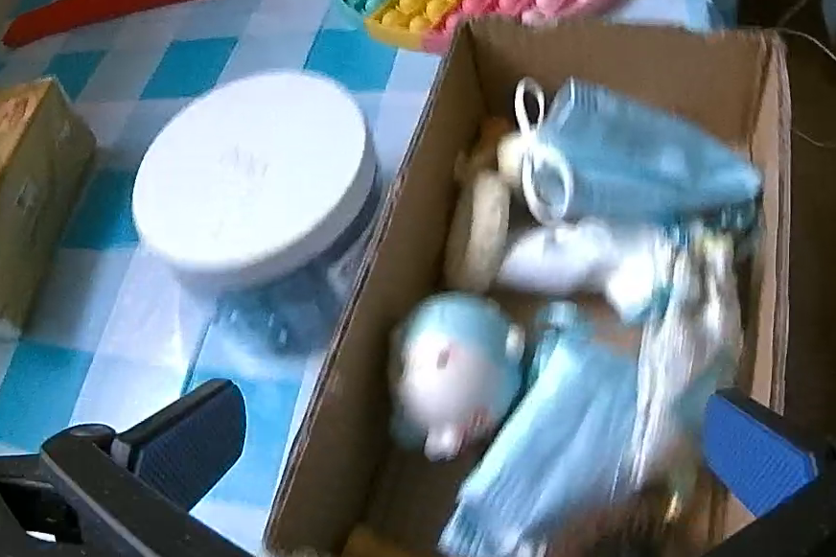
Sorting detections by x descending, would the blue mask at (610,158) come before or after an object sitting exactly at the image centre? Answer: before
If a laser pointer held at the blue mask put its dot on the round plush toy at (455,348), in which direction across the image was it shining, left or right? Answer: left
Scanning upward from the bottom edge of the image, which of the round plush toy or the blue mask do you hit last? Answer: the blue mask
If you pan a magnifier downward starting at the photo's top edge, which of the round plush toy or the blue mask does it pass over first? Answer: the blue mask
